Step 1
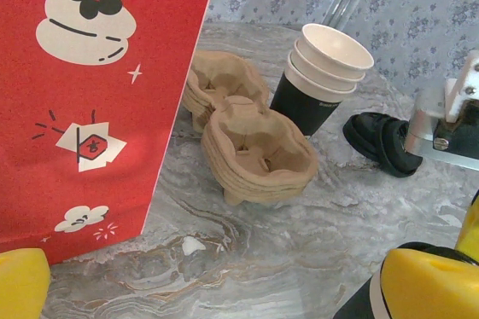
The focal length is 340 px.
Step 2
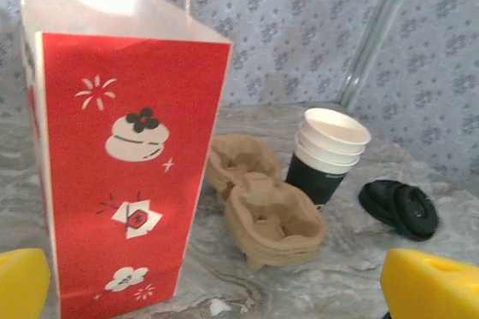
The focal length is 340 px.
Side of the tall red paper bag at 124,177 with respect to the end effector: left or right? left
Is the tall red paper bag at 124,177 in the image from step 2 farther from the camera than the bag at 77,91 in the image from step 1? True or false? true
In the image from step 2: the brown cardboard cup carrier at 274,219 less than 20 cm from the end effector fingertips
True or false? false
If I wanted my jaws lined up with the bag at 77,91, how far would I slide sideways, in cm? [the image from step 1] 6.6 cm to the left
